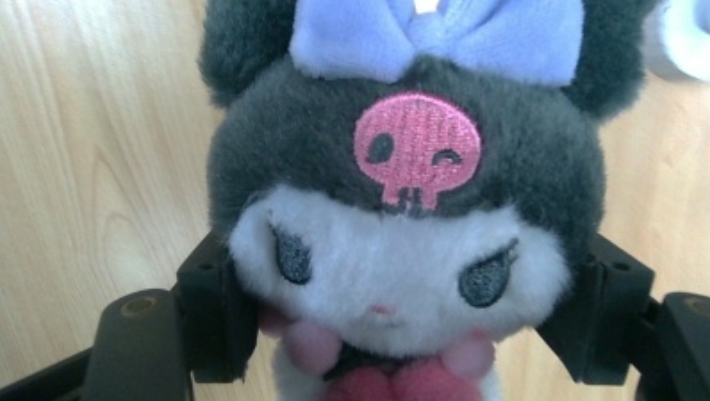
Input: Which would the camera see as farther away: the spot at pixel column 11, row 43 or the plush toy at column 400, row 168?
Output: The spot at pixel column 11, row 43.
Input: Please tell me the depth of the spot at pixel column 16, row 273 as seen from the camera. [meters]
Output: 0.196 m.
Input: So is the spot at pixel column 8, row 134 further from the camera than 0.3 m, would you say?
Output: No.
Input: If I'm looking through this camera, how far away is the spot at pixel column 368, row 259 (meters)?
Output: 0.064 m.
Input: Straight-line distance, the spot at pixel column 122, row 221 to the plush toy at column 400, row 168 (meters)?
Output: 0.182 m.
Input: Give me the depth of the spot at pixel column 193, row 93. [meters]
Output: 0.177 m.
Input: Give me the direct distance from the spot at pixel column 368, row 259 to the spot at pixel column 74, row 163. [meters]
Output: 0.181 m.
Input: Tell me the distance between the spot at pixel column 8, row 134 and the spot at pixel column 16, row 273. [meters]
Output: 0.071 m.
